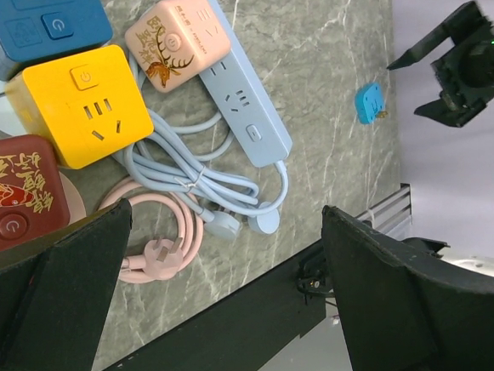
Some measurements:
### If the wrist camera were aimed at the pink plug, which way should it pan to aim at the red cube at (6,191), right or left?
left

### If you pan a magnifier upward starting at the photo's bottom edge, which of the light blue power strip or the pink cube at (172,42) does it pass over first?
the light blue power strip

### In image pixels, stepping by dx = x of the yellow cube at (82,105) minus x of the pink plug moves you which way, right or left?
left

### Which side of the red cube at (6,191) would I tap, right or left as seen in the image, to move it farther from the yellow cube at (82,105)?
right

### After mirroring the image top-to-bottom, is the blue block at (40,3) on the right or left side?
left

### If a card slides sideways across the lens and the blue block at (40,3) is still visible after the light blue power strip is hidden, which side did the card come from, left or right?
right

